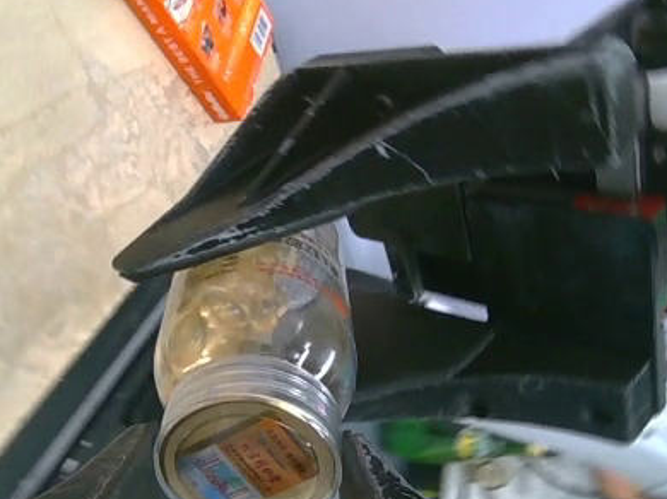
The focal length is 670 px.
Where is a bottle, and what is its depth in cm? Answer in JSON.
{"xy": [257, 354], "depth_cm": 14.1}
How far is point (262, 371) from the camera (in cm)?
13.5
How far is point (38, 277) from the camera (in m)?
0.36
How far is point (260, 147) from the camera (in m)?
0.18
